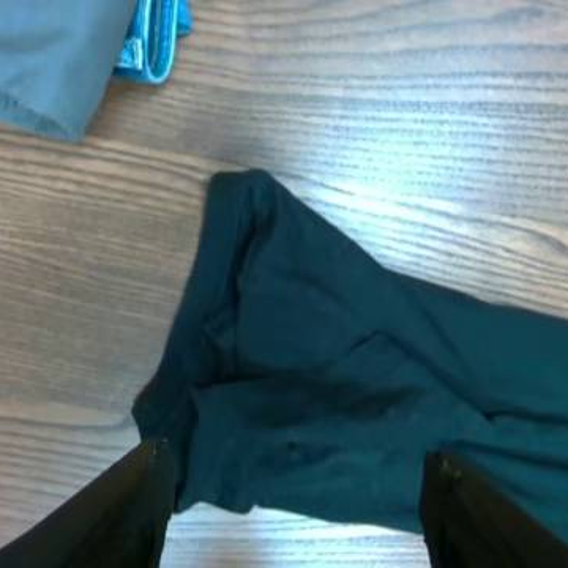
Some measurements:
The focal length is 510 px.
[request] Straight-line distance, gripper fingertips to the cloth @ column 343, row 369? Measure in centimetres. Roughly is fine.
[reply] 22 cm
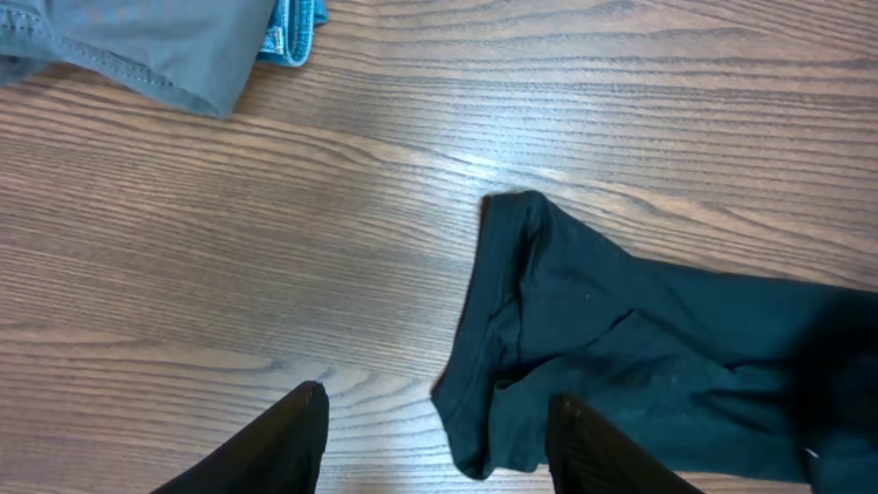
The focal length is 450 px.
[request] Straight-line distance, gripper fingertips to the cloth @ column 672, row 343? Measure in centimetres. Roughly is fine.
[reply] 28 cm
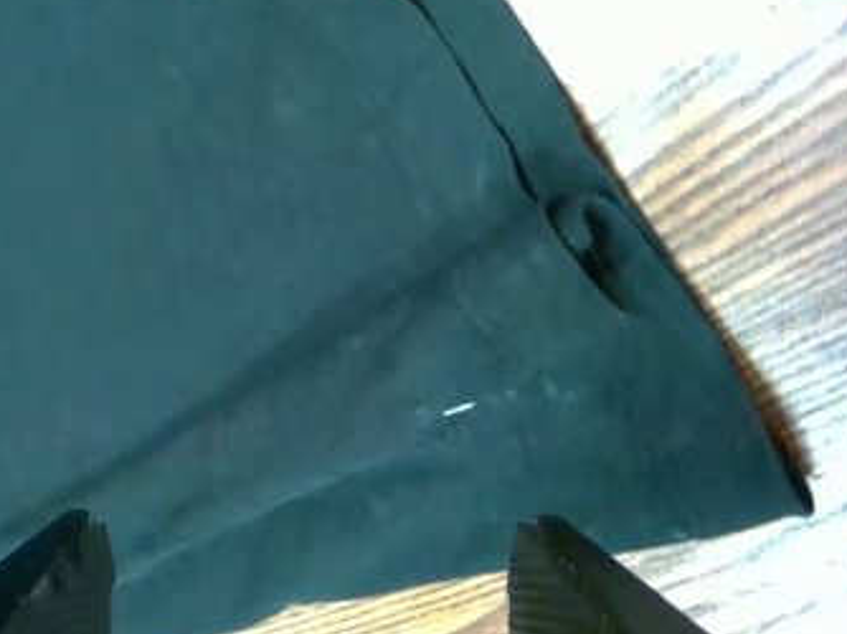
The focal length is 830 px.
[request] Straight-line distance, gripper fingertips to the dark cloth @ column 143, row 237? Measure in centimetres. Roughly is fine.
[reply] 16 cm
